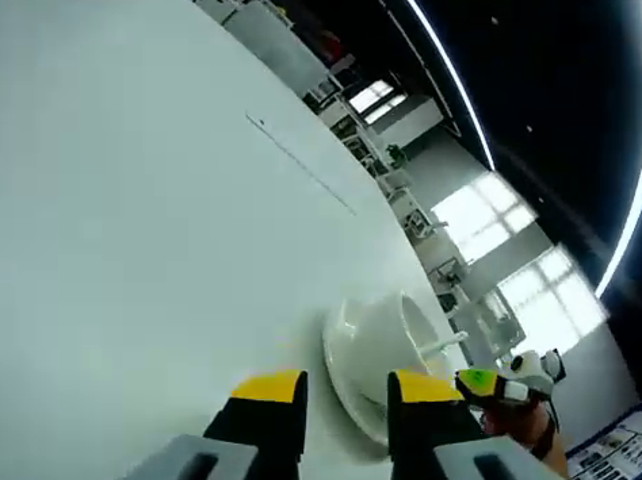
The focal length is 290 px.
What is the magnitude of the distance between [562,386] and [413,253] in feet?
13.296

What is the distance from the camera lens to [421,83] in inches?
209.89

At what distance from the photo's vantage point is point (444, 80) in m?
4.363

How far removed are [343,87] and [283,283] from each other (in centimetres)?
328.1

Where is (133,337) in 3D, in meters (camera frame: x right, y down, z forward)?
(-0.087, 0.044, 0.105)

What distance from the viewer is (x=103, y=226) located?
120 millimetres

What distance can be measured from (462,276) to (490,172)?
2408 mm

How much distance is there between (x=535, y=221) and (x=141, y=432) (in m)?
5.613

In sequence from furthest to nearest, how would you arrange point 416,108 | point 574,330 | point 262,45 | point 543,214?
point 416,108, point 543,214, point 574,330, point 262,45

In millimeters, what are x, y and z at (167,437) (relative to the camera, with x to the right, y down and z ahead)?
(-67, 83, 87)

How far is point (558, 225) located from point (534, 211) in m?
0.729

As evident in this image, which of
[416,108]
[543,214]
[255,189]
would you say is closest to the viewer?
[255,189]

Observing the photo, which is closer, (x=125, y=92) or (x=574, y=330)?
(x=125, y=92)

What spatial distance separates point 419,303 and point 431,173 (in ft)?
19.757

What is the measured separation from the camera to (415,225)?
15.006ft

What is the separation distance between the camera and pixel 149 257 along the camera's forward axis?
5.45 inches

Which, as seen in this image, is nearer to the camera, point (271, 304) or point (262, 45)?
point (271, 304)

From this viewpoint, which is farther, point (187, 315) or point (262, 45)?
point (262, 45)

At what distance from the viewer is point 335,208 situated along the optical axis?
1.554 feet

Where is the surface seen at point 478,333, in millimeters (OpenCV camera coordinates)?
(1017, 609, 1583)

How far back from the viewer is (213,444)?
0.057 m

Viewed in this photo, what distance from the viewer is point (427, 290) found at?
74.8 centimetres

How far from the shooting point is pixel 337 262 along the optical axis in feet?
1.152
